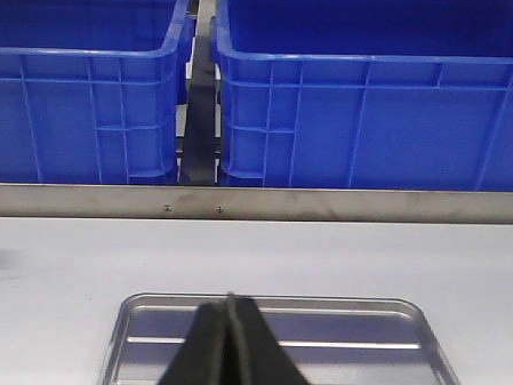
* **L/R offset from the gripper to the silver-grey tray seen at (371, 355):** 10.6 cm right.
* **fingers to the silver-grey tray forward along the approach axis:** 24.1 cm.
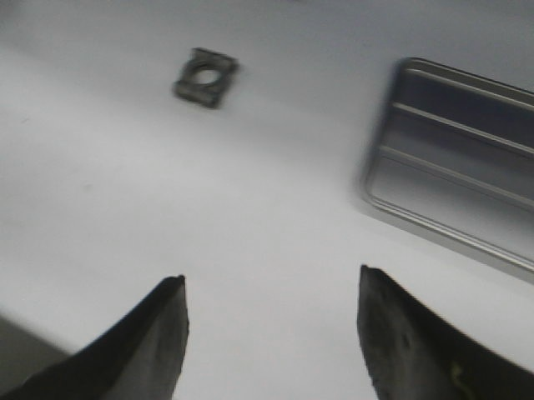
* **L/R offset from the gripper to the silver-grey tray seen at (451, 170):** 13.9 cm right.
* **fingers to the silver-grey tray forward along the approach axis:** 20.5 cm.
